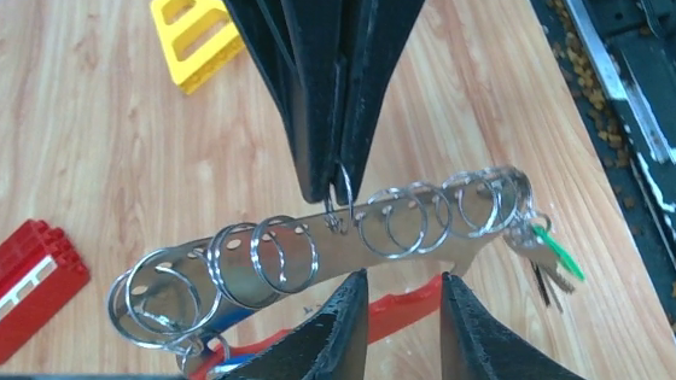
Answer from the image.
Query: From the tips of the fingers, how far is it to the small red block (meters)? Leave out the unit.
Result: 0.449
